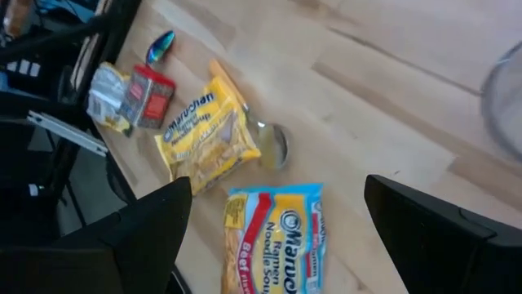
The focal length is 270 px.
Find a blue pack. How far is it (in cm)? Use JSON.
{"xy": [277, 241], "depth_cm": 24.0}
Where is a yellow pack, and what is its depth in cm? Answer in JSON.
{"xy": [208, 131], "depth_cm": 31.3}
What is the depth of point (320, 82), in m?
0.274
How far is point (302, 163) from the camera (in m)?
0.278
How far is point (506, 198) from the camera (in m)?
0.184
